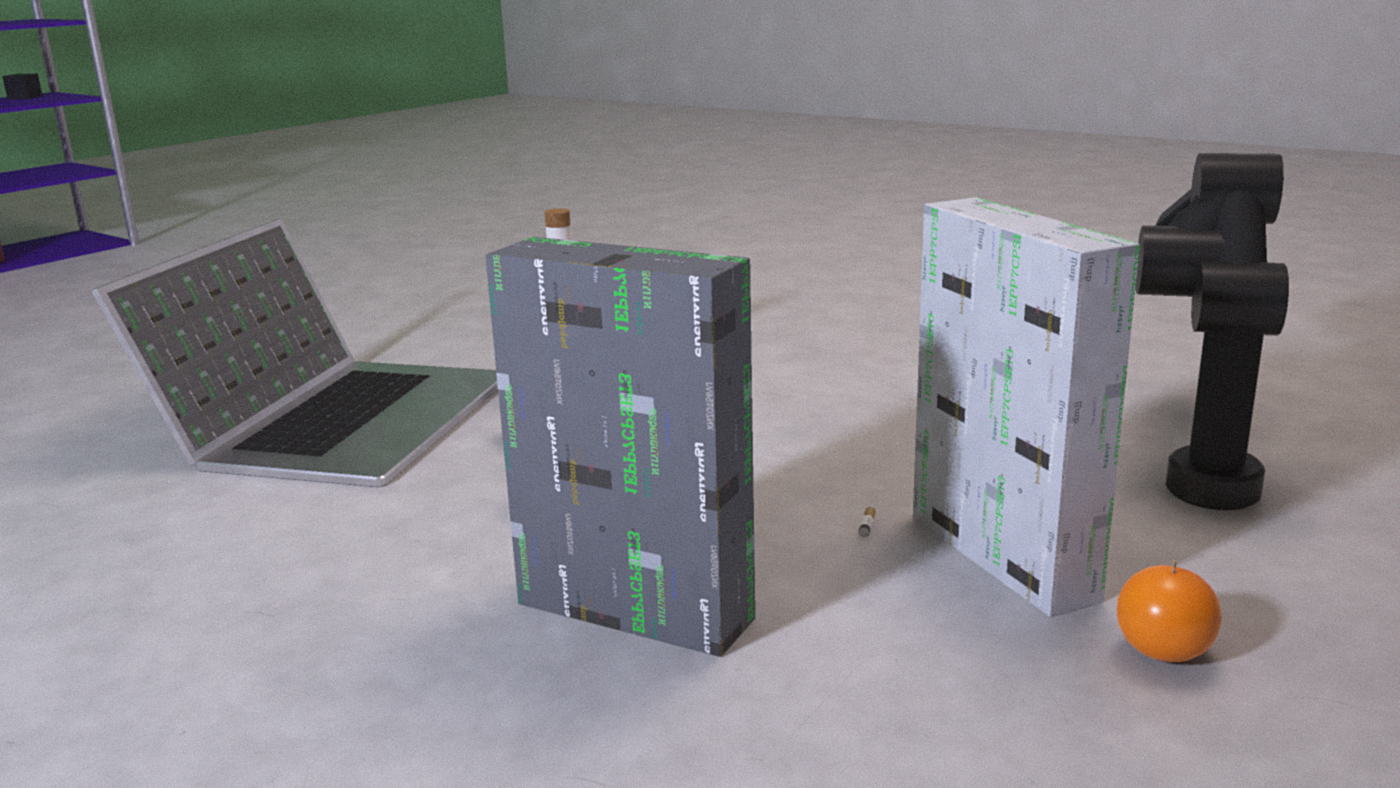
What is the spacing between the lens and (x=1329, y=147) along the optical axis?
295.7cm

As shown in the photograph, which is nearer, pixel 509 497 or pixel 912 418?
pixel 509 497

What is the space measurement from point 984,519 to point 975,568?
48 mm

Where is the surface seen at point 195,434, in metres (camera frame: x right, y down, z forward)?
(-0.554, 0.044, 1.317)

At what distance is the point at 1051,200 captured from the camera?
8.194ft

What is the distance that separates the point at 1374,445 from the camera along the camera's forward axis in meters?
1.283

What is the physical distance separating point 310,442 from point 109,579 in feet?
0.977

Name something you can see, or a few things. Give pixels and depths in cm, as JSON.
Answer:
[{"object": "battery", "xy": [867, 521], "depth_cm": 112.8}, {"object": "laptop", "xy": [275, 369], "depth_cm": 146.5}]

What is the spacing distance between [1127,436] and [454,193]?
1842mm

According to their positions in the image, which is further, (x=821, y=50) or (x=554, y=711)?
(x=821, y=50)

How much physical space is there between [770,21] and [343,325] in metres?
2.409

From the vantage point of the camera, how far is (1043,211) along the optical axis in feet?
7.879

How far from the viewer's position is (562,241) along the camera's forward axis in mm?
949

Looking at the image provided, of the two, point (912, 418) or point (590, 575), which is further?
point (912, 418)

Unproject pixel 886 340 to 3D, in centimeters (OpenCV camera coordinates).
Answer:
(25.9, -7.4, 166.4)

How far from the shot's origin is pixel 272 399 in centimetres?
144.4

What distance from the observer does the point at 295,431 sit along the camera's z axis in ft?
4.516

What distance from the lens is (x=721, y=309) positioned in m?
0.852
